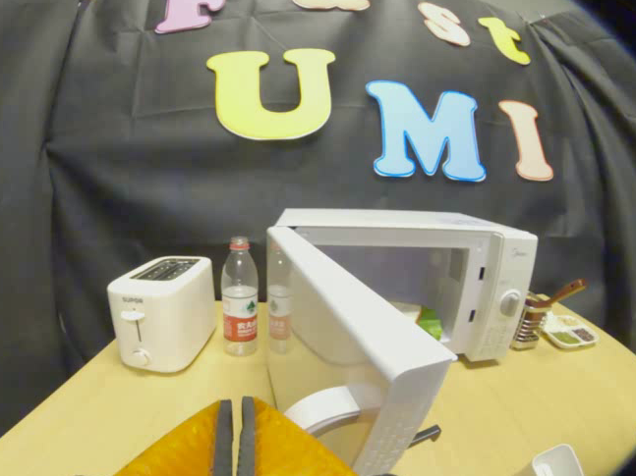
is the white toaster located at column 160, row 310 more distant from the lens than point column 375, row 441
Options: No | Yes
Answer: Yes
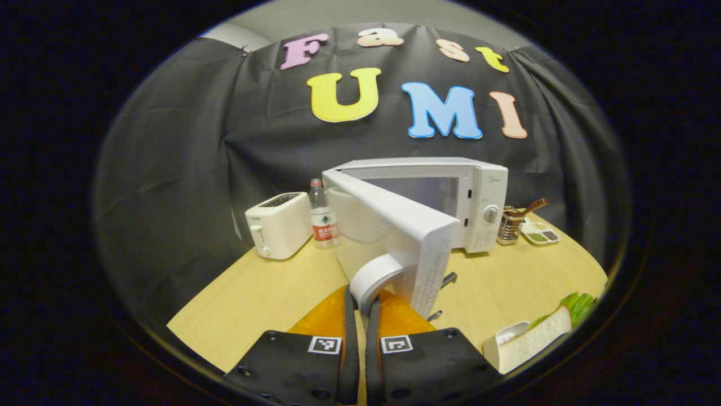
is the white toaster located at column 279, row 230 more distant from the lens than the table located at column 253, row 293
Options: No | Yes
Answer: Yes
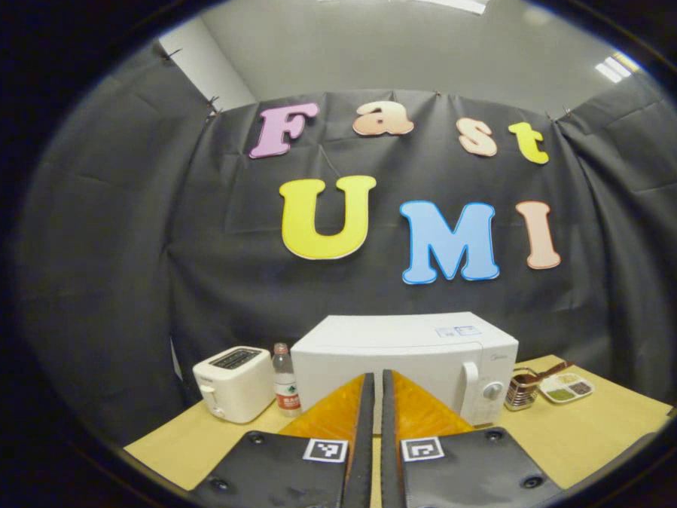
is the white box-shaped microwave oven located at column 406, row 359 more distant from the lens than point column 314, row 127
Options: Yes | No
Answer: No
